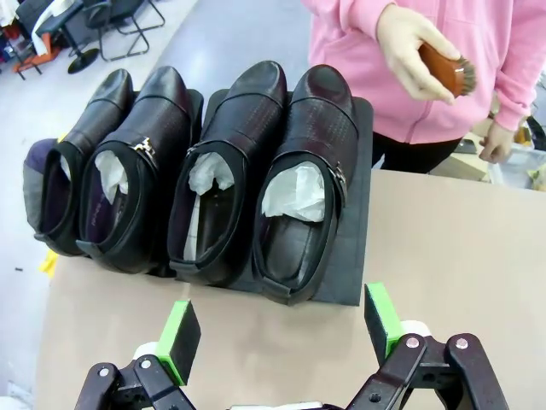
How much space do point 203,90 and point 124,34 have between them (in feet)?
4.53

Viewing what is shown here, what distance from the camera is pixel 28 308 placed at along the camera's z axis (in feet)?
4.42

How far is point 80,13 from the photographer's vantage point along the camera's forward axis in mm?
1861

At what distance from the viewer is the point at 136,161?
0.29m

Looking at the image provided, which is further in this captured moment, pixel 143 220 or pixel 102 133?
pixel 102 133

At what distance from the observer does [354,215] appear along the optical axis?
34.0 centimetres

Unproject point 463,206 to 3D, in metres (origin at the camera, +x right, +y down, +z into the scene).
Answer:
(0.291, -0.005, 0.417)

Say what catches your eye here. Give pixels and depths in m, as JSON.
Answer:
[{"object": "stand", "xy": [345, 257], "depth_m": 0.331}]

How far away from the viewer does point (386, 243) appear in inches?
15.97

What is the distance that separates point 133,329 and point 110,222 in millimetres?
163

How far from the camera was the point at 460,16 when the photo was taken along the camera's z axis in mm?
341

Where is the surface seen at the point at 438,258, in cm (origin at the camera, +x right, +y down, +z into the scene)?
(22.8, 6.8, 38.9)

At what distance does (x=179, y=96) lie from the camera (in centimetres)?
36.5

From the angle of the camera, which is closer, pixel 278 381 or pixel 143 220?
pixel 143 220

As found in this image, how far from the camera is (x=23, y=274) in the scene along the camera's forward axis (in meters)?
1.44

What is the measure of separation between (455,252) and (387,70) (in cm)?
31.4

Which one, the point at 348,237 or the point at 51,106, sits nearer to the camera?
the point at 348,237

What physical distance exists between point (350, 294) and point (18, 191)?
2408 mm
